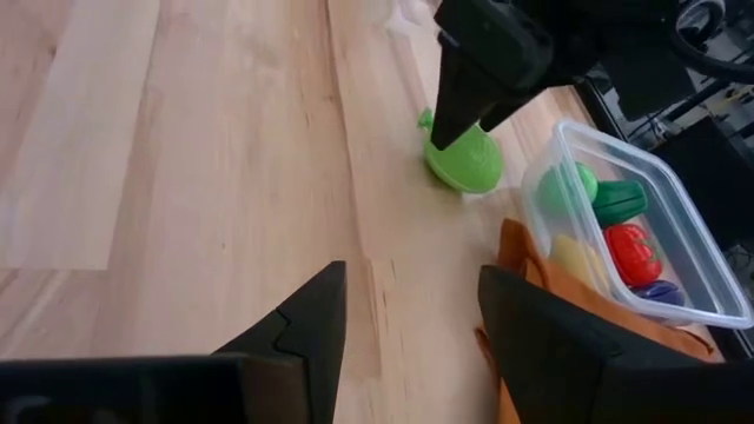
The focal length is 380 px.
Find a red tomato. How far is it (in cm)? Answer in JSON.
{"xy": [632, 252], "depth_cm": 31.9}
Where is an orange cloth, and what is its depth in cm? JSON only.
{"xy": [520, 258], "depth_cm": 27.9}
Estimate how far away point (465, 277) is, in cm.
28.2
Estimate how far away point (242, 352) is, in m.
0.06
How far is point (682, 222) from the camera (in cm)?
36.1
